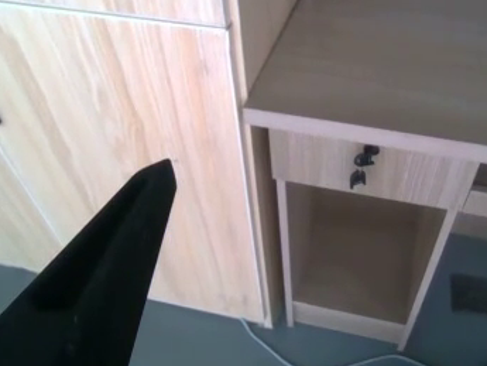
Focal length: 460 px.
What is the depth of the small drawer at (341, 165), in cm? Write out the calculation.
Physical size ≈ 28.6 cm
Opposite edges: (271, 153), (467, 187)
Size in pixels = sqrt((467 - 271)^2 + (187 - 153)^2) = 199 px
Depth = focal length * physical size / size in pixels = 460 * 28.6 / 199 = 66.1 cm
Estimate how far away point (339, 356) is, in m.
1.105
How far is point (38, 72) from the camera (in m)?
0.636
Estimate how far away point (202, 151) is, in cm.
69.2
